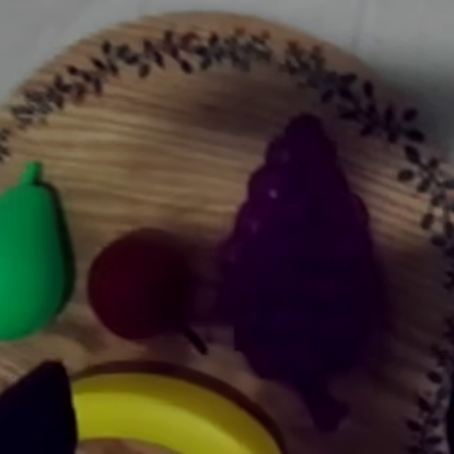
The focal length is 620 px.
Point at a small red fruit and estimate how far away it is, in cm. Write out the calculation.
Pixel: (141, 283)
Edge pixels: (133, 232), (148, 337)
Size in the image = sqrt((148 - 133)**2 + (337 - 232)**2) = 106 px
Physical size ~ 4.8 cm
Distance = focal length * physical size / size in the image = 620 * 4.8 / 106 = 28.1 cm
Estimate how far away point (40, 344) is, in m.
0.316
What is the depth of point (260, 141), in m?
0.291
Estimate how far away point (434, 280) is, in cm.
27.0
